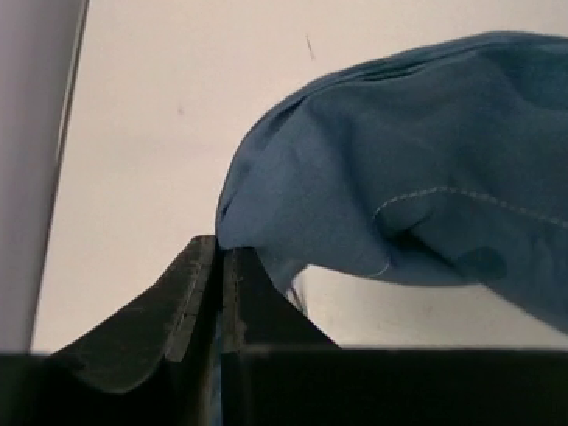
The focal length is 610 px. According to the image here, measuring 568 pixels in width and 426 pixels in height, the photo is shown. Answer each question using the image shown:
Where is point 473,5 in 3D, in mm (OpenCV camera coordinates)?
(126, -139, 405)

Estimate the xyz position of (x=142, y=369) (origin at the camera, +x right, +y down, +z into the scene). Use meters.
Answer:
(-0.016, 0.018, 0.071)

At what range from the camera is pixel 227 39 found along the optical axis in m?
0.456

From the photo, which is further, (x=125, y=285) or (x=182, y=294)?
(x=125, y=285)

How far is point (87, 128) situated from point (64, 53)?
2.87 inches

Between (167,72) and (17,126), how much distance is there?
137 millimetres

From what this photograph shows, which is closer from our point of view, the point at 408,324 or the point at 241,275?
the point at 241,275

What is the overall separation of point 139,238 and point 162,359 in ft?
1.347

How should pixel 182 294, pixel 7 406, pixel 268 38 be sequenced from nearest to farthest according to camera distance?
1. pixel 7 406
2. pixel 182 294
3. pixel 268 38

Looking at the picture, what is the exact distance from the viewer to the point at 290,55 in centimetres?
44.1

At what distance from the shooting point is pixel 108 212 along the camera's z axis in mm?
481

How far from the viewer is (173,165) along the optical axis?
18.34 inches

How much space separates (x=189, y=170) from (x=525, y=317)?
25.3 cm

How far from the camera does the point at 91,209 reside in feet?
1.595

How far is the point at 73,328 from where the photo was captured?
19.22 inches

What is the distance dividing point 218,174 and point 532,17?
0.239 meters

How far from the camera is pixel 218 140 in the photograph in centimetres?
45.5

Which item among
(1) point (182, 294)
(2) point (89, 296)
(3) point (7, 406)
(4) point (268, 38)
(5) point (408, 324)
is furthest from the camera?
(2) point (89, 296)

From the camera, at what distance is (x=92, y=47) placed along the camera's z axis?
1.613 ft

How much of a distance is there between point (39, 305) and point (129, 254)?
0.097 meters

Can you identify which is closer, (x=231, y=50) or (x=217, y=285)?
(x=217, y=285)

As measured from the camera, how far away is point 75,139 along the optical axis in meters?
0.493

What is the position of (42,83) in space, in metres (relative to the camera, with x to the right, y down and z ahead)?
(-0.205, -0.111, 0.500)
